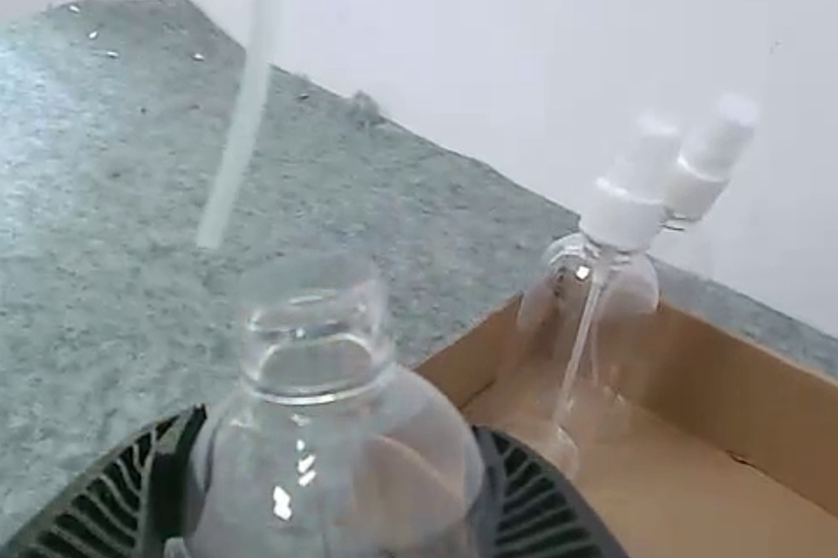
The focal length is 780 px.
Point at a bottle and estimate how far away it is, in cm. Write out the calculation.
Position in the image: (335, 482)
Edge pixels: (190, 475), (483, 475)
Span in pixels = 483 - 190 = 293 px
Actual span ≈ 4.2 cm
Depth = focal length * actual span / span in pixels = 780 * 4.2 / 293 = 11.2 cm
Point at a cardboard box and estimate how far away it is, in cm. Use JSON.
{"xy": [722, 487], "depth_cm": 32.2}
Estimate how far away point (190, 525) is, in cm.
11.3
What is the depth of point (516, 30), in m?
0.513
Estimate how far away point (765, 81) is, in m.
0.421
